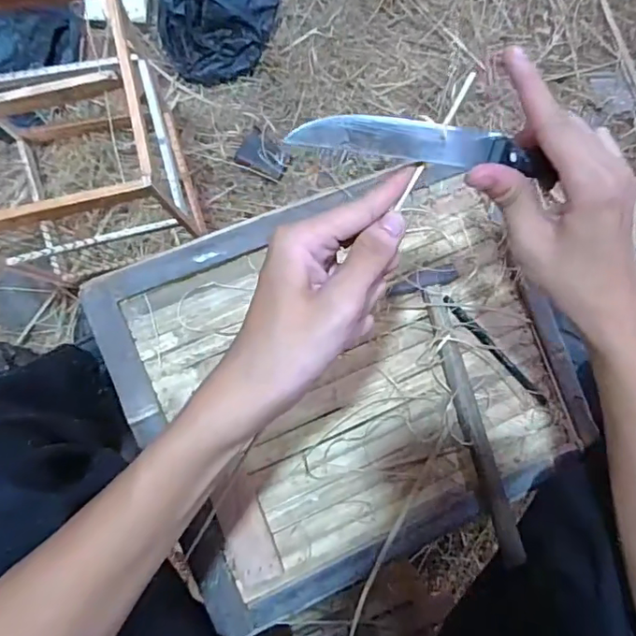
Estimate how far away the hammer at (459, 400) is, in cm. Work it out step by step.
Opposite edges: (432, 268), (505, 564)
True size across the view ≈ 28.6 cm
Apparent size = √((505 - 432)² + (564 - 268)²) = 305 px
Focal length ≈ 540 px
Distance = focal length · true size / apparent size = 540 · 28.6 / 305 = 50.6 cm
